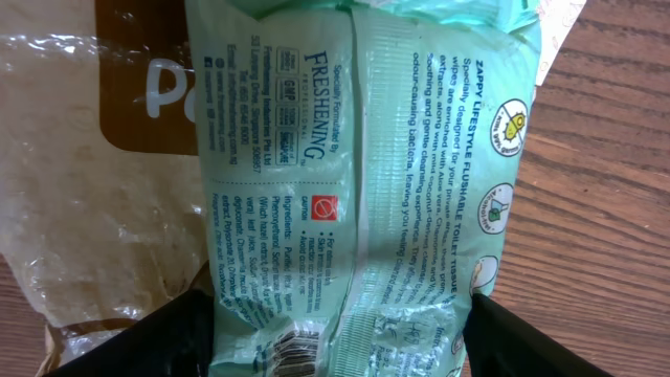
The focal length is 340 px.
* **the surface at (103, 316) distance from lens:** 11.4 centimeters.
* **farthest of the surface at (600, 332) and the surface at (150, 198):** The surface at (600, 332).
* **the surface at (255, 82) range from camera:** 6.6 centimeters.
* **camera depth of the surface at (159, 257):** 11.0 centimeters.
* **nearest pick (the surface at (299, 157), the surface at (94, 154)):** The surface at (299, 157).
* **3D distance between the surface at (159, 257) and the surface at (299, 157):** 6.9 centimeters.
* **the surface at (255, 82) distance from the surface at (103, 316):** 10.2 centimeters.
